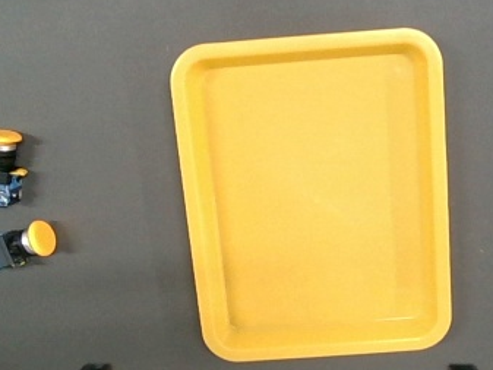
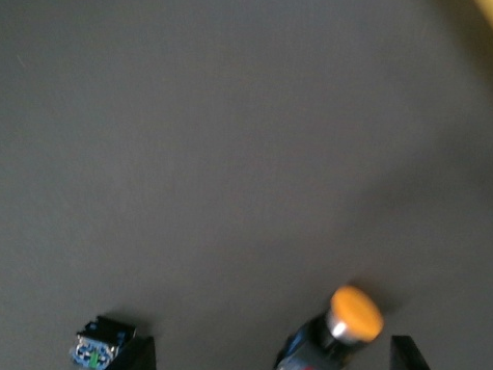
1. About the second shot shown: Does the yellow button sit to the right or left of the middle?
right
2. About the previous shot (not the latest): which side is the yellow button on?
left
